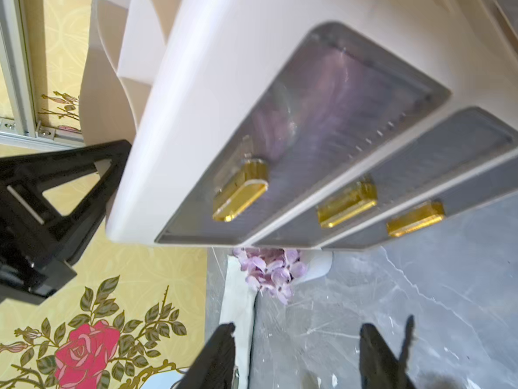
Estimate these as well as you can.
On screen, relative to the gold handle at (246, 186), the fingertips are lower.
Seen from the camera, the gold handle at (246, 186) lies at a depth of 137 mm.
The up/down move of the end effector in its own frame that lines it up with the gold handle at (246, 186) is 21 mm up.
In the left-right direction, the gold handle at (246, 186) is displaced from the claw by 21 mm left.
